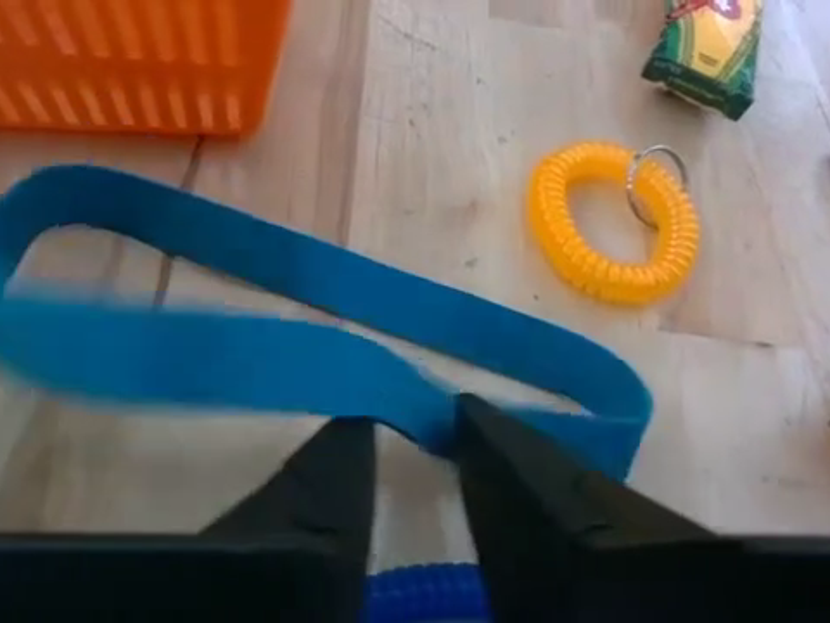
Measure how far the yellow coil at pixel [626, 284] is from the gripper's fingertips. Close to 76 mm.
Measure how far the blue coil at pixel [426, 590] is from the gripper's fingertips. Close to 33 mm.
